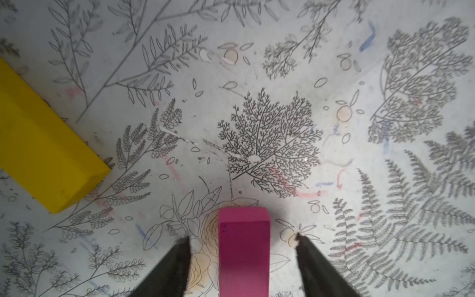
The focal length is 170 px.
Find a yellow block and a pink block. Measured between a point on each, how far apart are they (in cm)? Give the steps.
Yellow block: pixel (43, 144), depth ≈ 7.7 cm
Pink block: pixel (244, 252), depth ≈ 8.6 cm
Offset across the image ≈ 10.6 cm
Depth offset = 8.6 - 7.7 = 0.9 cm
Straight-line distance = √(offset across the image² + depth offset²) = √(10.6² + 0.9²) = 10.6 cm
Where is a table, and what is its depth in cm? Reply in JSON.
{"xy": [360, 77], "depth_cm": 9.3}
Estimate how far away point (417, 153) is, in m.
0.103
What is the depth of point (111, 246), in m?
0.105
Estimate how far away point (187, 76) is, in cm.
8.9
